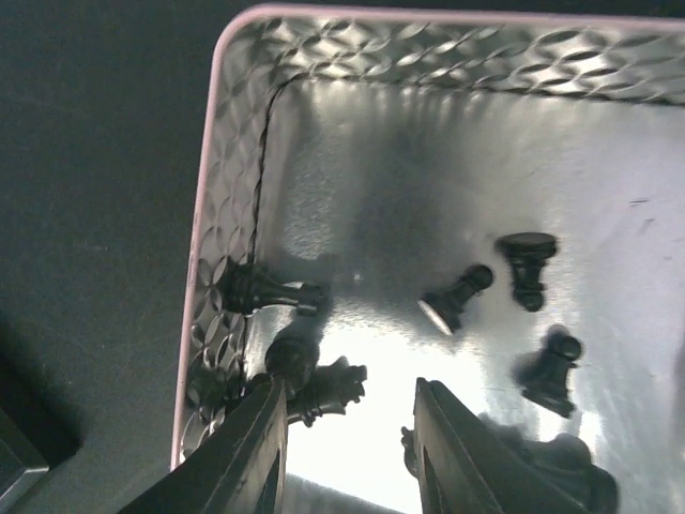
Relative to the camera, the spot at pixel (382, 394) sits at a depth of 0.15 m.
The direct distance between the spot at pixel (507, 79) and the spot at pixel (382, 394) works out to 0.11 m.
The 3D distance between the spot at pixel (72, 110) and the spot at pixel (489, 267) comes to 0.16 m.
